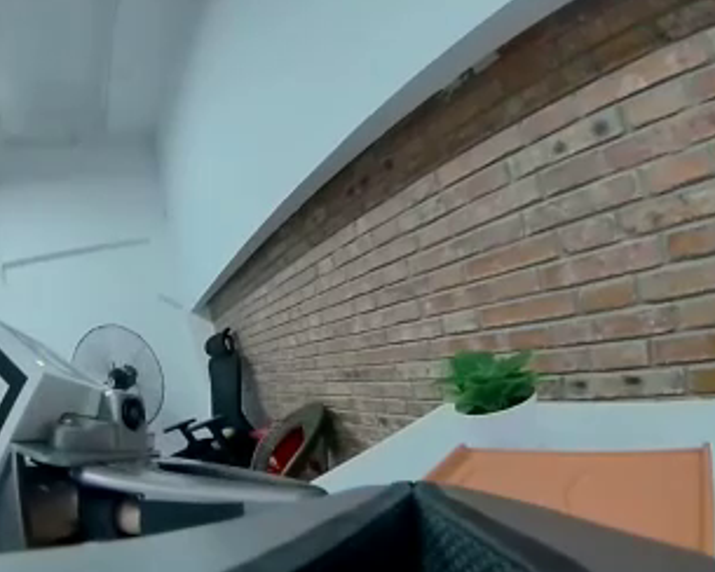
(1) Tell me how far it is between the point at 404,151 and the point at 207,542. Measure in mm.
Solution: 983 millimetres
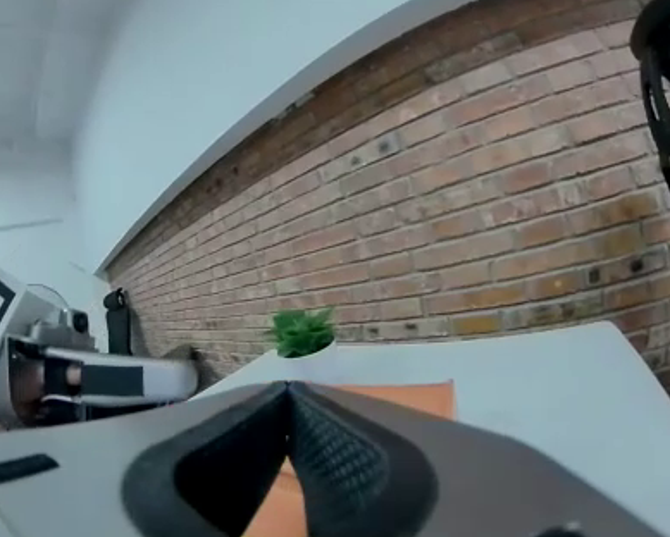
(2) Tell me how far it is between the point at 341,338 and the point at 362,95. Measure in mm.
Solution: 728 millimetres
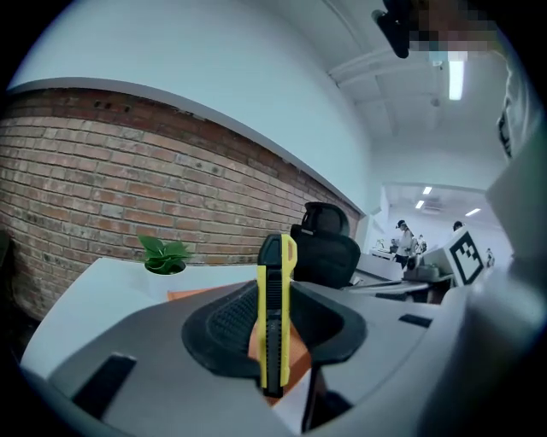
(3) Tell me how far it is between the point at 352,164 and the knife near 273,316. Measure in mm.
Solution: 1899 millimetres
